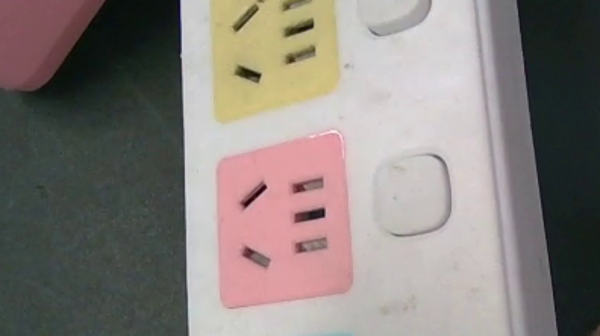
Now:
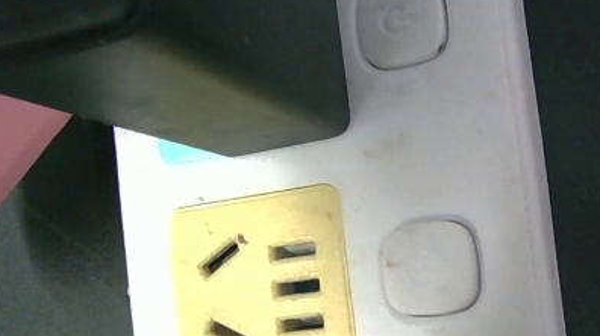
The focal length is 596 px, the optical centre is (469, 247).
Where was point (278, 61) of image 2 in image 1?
out of view
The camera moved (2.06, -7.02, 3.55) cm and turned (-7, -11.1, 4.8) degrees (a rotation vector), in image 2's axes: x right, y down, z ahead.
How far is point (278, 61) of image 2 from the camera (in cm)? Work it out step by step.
In image 1: out of view, so can't triangulate
Depth by eye ≈ 8.0 cm
